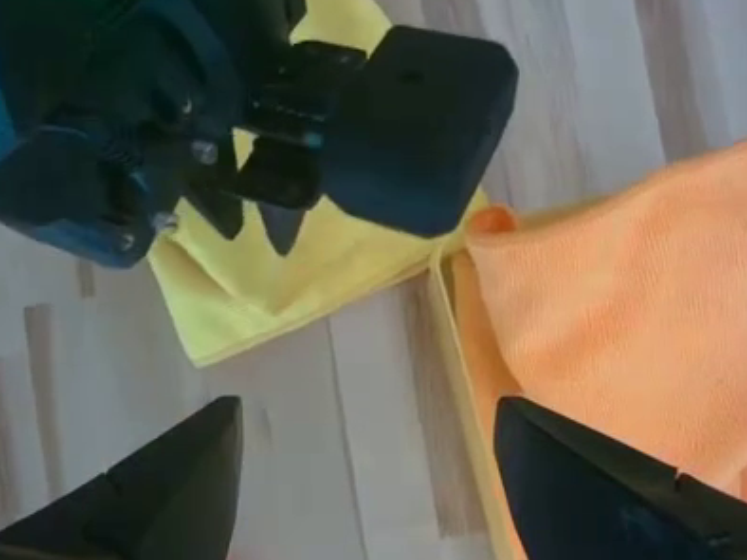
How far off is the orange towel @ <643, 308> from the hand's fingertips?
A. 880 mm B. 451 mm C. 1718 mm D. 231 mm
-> D.
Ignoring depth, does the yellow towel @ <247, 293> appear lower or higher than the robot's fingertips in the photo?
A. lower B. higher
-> B.
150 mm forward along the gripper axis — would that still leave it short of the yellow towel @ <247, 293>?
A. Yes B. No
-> A.
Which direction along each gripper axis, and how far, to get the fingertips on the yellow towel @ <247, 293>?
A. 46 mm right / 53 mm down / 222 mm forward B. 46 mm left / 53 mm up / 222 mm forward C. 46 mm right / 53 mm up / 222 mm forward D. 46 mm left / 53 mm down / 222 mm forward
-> D.
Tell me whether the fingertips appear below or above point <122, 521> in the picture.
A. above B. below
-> A.
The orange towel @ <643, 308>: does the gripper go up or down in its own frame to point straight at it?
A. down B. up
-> A.
